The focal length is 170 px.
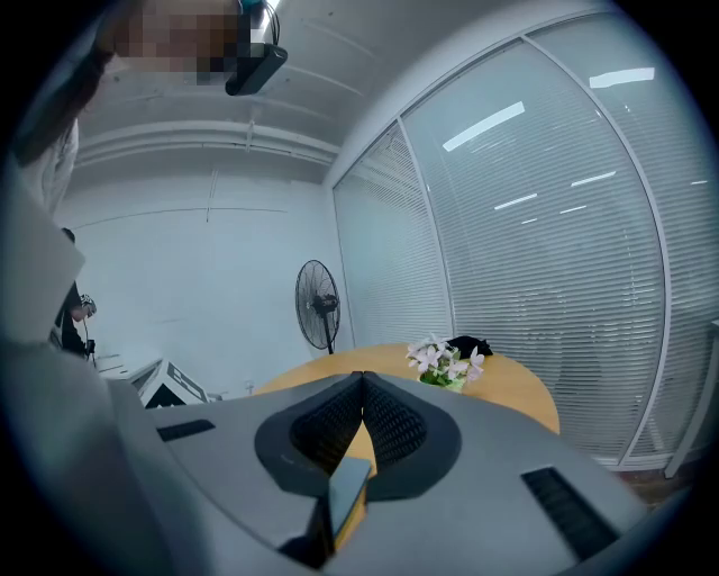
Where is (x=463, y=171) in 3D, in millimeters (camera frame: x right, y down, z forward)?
(564, -634, 747)

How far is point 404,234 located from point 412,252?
0.15 m

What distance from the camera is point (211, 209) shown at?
1.31 m

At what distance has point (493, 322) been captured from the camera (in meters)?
0.71

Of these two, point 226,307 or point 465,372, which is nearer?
point 465,372

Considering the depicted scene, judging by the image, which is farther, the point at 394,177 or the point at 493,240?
the point at 394,177

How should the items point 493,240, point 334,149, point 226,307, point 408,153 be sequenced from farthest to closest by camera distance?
point 334,149
point 226,307
point 408,153
point 493,240

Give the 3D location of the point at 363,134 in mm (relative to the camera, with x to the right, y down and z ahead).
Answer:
(22, -1506, 1350)

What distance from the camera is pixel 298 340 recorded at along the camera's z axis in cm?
164.9

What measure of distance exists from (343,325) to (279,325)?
662 mm

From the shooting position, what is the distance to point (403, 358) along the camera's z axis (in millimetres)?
761

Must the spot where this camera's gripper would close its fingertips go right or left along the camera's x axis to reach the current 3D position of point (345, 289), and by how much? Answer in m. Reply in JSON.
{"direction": "left", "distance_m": 0.164}

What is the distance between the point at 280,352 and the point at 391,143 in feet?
7.02

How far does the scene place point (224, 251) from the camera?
1370 mm

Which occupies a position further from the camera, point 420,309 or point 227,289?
point 227,289

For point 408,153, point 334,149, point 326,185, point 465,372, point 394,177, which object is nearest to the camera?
point 465,372

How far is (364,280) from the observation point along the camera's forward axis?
1541 millimetres

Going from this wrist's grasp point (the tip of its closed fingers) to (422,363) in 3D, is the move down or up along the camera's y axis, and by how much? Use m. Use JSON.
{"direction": "down", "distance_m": 0.144}

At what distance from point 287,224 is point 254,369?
1.55 metres

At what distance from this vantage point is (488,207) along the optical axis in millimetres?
684

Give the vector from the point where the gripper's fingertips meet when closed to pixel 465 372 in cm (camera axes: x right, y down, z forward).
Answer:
(26.2, 15.9, 24.4)

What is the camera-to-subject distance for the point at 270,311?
154.5 cm

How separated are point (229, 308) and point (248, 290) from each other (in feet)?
0.82

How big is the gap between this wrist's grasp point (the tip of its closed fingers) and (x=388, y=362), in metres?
0.71

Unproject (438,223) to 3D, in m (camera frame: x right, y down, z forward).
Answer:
(0.459, -0.374, 0.920)

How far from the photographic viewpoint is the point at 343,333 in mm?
1782

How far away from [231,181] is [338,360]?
2120mm
